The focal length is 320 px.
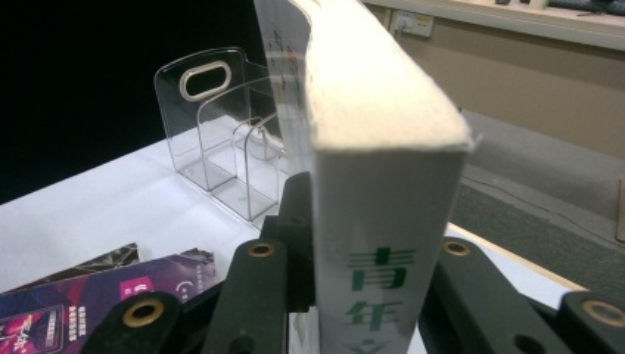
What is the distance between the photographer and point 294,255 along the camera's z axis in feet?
0.259

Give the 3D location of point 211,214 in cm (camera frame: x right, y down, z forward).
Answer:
(-12.1, 4.5, 38.7)

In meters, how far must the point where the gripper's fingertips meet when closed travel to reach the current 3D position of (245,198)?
0.311

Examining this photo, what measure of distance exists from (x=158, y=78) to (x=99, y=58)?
2.305ft

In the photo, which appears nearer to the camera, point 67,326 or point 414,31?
point 67,326

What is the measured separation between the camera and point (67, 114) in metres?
0.890

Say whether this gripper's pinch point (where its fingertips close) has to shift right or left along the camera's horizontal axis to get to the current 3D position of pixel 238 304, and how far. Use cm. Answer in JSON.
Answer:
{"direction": "left", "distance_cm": 2.2}

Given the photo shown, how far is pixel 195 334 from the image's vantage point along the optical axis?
0.064 m

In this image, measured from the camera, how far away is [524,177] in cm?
163.0

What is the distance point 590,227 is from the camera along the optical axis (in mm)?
1364

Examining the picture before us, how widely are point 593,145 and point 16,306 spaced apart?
1647 mm

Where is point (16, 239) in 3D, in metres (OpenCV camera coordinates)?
(-0.318, 0.067, 0.344)

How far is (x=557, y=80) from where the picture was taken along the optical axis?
1.179 metres

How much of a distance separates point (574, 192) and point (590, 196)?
0.066 m

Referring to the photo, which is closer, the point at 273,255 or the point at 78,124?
the point at 273,255

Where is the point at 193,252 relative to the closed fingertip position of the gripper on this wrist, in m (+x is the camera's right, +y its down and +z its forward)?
(-0.123, 0.066, 0.196)

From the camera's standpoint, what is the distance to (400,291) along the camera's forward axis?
0.061m

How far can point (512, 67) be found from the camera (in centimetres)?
124.8

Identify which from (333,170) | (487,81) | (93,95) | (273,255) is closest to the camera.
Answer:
(333,170)

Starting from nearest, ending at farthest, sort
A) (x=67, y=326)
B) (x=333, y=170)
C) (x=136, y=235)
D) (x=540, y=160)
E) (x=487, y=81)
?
(x=333, y=170) < (x=67, y=326) < (x=136, y=235) < (x=487, y=81) < (x=540, y=160)

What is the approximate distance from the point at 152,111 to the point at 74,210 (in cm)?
78.6

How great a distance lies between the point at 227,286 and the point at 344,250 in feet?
0.082

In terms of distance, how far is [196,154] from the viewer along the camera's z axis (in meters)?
0.463

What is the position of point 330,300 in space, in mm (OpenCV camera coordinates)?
(4, 24, 63)

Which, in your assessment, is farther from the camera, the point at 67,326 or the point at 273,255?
the point at 67,326

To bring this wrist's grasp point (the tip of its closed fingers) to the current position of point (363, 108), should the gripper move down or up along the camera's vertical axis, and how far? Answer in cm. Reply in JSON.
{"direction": "up", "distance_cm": 1.7}

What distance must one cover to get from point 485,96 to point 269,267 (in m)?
1.546
